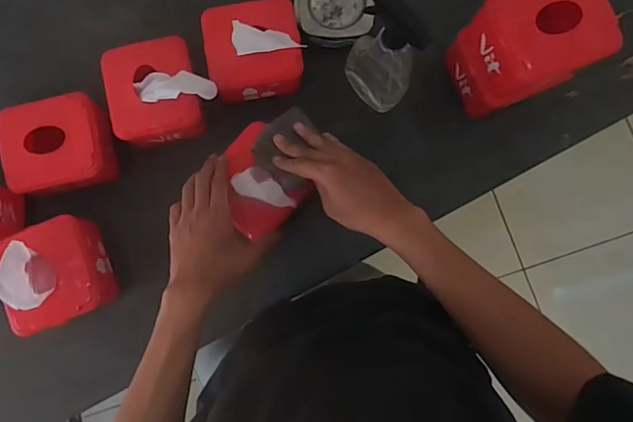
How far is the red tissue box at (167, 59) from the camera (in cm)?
64.0
